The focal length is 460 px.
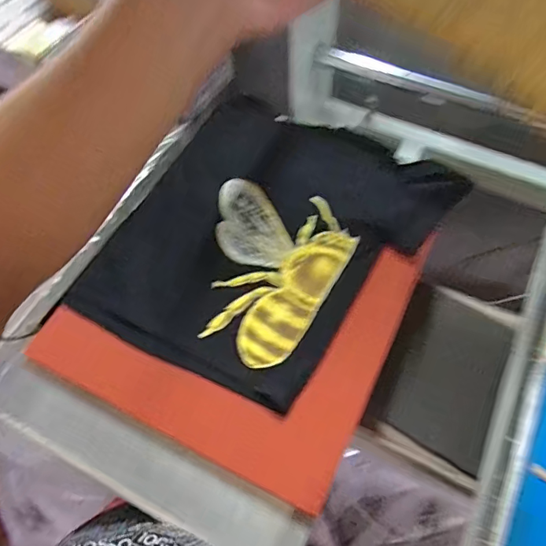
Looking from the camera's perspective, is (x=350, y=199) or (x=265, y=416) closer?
(x=265, y=416)

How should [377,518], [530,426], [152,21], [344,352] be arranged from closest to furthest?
[152,21]
[530,426]
[344,352]
[377,518]

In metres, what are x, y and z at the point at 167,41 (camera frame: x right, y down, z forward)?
(-0.055, -0.120, 0.240)

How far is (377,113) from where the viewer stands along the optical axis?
0.91 meters

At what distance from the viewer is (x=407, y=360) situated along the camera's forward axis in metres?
0.64

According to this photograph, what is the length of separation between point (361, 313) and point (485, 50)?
40.5 cm

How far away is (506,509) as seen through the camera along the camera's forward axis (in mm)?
389

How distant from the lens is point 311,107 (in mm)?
860

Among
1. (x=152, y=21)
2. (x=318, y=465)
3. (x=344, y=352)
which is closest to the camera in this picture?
(x=152, y=21)

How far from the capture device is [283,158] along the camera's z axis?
0.71 m

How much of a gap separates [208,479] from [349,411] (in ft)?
0.58

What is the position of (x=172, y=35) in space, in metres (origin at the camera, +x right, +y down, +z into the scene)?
(-0.052, -0.123, 0.239)

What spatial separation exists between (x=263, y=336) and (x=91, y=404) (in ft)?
0.73

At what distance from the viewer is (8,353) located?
2.424 ft

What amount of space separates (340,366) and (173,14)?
41.9cm

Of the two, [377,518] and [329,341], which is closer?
[329,341]

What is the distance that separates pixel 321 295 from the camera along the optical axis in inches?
23.55

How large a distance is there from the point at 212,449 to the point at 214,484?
3.8 centimetres

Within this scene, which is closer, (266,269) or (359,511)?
(266,269)

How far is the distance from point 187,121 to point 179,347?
1.806 feet

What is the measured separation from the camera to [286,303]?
0.60 metres

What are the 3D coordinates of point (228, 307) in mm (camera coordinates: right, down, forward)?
(-58, 45, 595)

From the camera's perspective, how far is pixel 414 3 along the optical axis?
0.21 metres
